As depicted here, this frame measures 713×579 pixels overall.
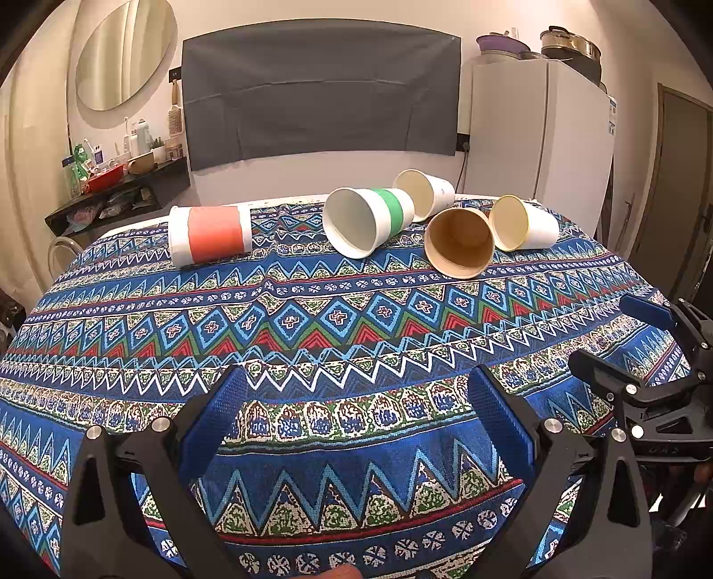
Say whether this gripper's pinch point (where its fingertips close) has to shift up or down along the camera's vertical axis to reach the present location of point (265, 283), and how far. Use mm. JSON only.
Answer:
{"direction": "up", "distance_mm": 41}

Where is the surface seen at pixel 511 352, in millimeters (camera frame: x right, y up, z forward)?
(118, -47, 180)

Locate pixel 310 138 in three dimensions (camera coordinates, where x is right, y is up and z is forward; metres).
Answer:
(-0.178, 0.598, 0.957)

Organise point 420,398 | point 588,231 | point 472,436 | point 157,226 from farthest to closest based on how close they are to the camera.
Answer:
point 588,231 > point 157,226 > point 420,398 > point 472,436

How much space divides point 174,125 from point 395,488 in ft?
4.164

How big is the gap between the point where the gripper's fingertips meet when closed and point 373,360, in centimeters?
5.0

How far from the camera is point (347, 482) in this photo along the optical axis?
11.1 cm

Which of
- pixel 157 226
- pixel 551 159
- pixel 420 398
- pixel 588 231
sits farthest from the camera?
pixel 588 231

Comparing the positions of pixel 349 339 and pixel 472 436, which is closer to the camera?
pixel 472 436

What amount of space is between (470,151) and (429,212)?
99.7 centimetres

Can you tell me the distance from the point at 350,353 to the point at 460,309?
105 mm

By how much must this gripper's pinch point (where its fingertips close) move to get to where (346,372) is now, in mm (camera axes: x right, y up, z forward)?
(-5, -18, 39)

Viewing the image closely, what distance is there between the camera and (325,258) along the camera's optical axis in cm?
28.8

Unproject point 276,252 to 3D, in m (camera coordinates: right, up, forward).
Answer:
(-0.087, 0.041, 0.294)

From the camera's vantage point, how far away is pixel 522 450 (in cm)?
6.0

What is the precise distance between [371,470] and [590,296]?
0.314m

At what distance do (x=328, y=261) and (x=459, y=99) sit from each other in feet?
3.832

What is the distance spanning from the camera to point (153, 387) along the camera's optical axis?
5.68 inches

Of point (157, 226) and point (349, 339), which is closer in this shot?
point (349, 339)

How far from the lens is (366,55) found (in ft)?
2.603

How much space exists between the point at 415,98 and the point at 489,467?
4.020 ft

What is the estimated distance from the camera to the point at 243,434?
12.9 centimetres

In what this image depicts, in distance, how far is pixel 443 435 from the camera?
0.432 feet

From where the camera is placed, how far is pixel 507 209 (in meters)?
0.305

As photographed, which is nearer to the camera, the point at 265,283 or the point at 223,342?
the point at 223,342

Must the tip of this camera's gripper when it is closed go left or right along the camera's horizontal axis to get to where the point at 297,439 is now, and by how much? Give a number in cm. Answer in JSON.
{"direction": "left", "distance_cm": 3.1}

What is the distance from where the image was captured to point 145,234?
35.7 cm
